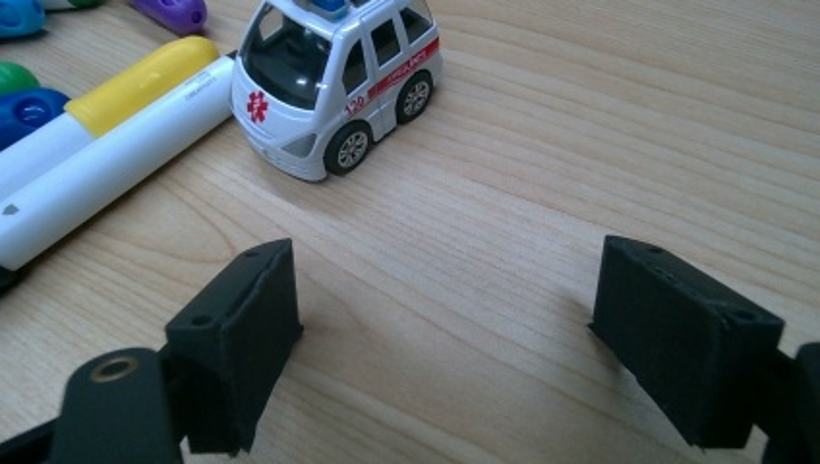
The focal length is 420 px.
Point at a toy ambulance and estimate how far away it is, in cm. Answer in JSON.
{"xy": [337, 72], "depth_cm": 10.6}
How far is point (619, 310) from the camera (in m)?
0.080
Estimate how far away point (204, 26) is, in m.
0.163
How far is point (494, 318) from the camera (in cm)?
10.4
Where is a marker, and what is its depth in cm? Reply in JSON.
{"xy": [64, 198], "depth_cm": 10.7}
